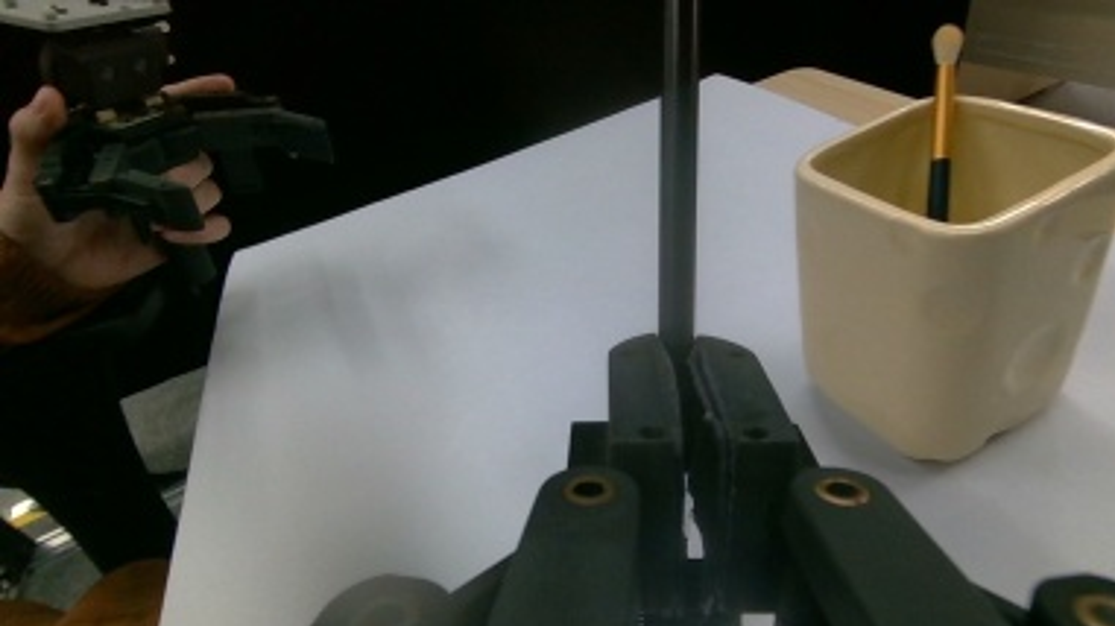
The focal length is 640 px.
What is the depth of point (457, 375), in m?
0.36
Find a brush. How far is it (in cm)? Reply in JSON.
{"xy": [949, 36], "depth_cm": 23.3}
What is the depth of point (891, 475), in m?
0.25
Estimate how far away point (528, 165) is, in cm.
57.1
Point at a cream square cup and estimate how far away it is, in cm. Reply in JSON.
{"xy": [946, 302], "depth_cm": 19.3}
